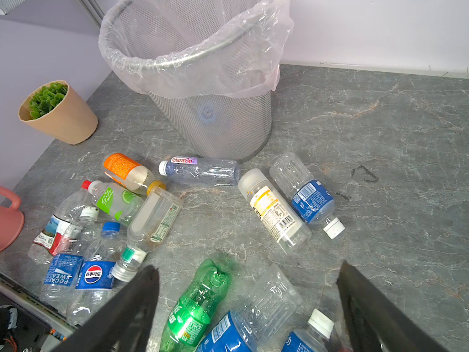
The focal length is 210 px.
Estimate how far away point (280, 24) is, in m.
0.260
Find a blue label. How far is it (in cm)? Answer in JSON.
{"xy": [66, 263], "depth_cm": 38.8}
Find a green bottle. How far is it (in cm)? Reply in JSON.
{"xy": [191, 314], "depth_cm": 31.6}
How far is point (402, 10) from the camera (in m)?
0.473
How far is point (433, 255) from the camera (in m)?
0.345
